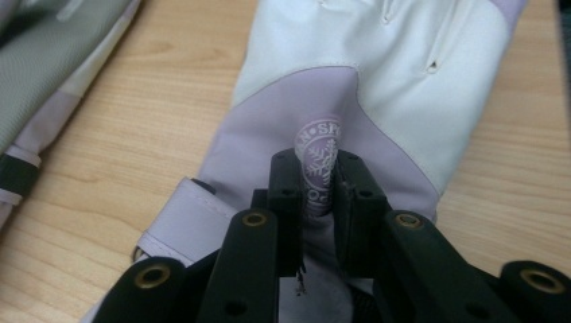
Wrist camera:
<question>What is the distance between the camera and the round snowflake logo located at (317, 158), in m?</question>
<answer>~0.091 m</answer>
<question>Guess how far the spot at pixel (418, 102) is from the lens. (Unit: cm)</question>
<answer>~10.9 cm</answer>
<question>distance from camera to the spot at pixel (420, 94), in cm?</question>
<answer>~11.0 cm</answer>
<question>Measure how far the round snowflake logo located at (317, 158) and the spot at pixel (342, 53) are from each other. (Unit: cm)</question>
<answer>~3.5 cm</answer>
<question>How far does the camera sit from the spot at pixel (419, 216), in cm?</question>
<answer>~7.3 cm</answer>
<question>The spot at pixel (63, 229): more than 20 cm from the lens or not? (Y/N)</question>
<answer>N</answer>
